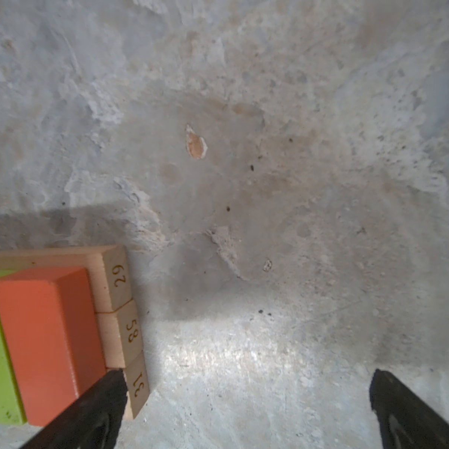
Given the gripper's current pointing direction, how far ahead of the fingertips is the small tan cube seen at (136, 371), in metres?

0.019 metres

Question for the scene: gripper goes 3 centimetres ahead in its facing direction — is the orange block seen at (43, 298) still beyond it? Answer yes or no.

no

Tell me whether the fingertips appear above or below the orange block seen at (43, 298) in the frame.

below

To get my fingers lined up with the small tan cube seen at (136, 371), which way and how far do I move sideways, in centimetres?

5.1 centimetres to the left

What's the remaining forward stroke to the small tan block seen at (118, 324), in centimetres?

2.0 centimetres

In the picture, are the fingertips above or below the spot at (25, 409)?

above

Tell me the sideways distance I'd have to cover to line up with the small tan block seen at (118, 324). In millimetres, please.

53 millimetres to the left

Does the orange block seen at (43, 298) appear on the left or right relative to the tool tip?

left

